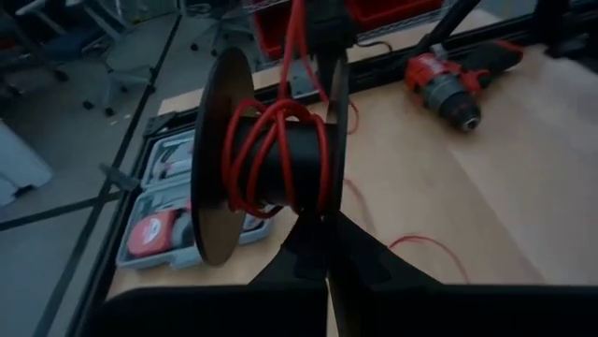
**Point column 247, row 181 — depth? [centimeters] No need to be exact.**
Around 11 cm

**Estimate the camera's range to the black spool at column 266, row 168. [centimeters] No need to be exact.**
Around 11 cm

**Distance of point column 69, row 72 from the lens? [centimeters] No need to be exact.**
Around 357 cm

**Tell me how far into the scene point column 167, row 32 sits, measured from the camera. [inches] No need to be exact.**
Around 142 in

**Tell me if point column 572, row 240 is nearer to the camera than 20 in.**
Yes

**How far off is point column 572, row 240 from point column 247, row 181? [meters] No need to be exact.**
Around 0.35 m

